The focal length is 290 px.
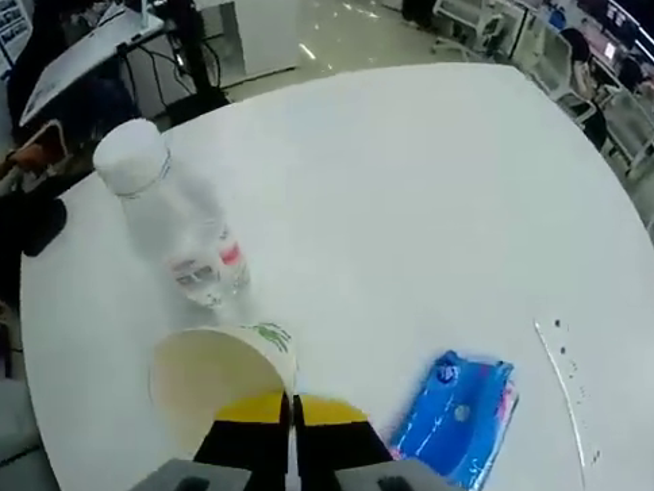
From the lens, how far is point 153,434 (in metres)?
0.175

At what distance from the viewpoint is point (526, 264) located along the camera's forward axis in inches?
10.98

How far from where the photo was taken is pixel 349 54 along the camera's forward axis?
1909 millimetres

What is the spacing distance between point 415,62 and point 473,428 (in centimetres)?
252.1

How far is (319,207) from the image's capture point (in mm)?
292

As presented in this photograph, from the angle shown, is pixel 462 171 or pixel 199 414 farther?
pixel 462 171

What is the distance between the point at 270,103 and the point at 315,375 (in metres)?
0.357

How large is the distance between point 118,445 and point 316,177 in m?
0.350

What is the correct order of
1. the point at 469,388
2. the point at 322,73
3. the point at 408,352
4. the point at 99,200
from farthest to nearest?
1. the point at 322,73
2. the point at 99,200
3. the point at 408,352
4. the point at 469,388

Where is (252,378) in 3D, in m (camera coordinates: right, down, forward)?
(-0.029, 0.053, 0.102)

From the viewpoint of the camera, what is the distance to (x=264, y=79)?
166.1cm

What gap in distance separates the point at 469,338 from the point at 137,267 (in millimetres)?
340

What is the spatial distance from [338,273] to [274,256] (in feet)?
0.201

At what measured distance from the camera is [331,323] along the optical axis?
237mm

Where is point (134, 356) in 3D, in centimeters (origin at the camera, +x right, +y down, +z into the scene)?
(-17.8, 10.2, 20.7)

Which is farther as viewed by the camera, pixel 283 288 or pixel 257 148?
pixel 257 148

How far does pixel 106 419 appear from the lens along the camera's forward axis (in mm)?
172

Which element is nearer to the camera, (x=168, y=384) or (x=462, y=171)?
(x=168, y=384)

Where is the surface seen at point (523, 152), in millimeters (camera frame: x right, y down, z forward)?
(333, -161, 377)

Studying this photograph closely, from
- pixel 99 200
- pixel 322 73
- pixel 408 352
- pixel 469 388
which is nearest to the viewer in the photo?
pixel 469 388

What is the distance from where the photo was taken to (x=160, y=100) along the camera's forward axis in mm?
1322

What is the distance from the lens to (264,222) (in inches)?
11.02

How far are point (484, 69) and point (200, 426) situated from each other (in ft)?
2.610
